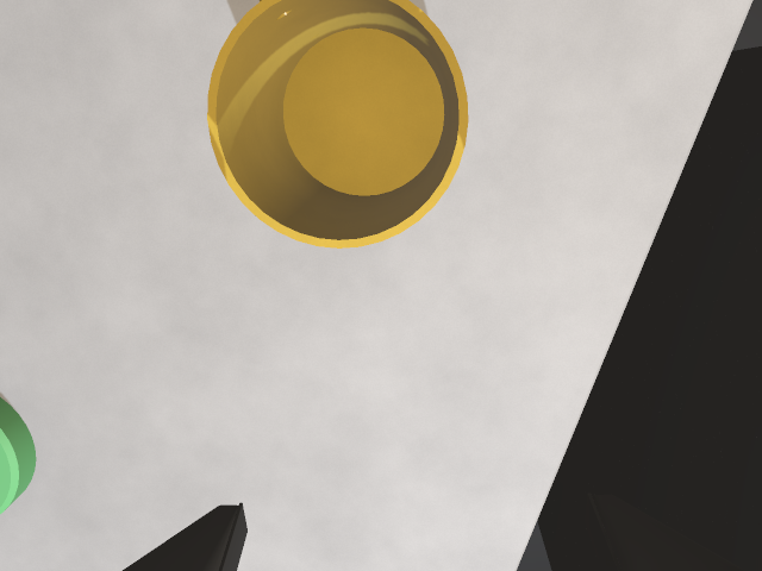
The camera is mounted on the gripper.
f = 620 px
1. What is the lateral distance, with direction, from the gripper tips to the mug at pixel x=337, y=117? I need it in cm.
3.3 centimetres to the left
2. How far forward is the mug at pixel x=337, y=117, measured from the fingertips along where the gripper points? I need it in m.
Around 0.207 metres
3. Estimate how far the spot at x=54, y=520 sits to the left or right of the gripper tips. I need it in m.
0.218 metres to the left
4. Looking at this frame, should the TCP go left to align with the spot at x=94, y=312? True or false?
True
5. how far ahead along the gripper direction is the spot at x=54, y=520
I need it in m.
Around 0.182 metres
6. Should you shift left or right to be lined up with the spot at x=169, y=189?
Left
